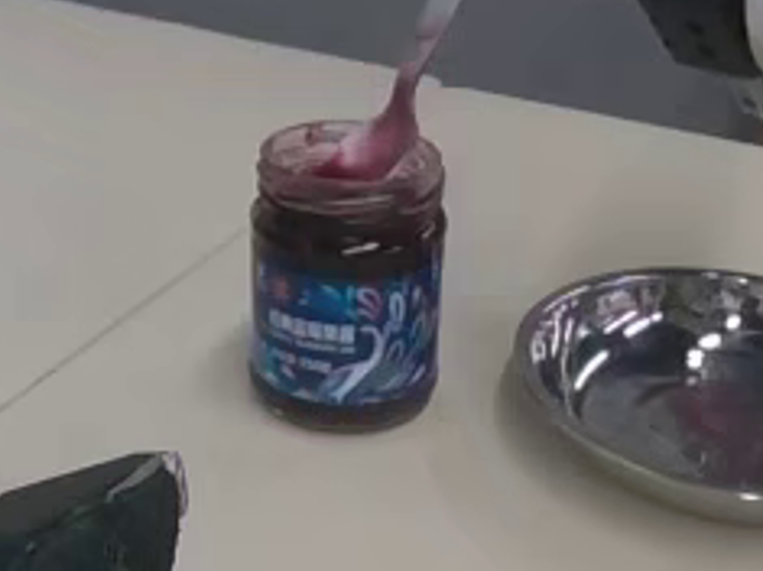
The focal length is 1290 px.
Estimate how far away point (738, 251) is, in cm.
52.3
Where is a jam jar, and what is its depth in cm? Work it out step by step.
Position in the image: (342, 358)
Edges: (254, 275), (439, 275)
Size in the image = 439 - 254 = 185 px
Actual size ≈ 5.2 cm
Depth = focal length × actual size / size in the image = 1290 × 5.2 / 185 = 36.3 cm
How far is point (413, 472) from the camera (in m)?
0.37
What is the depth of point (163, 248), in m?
0.48
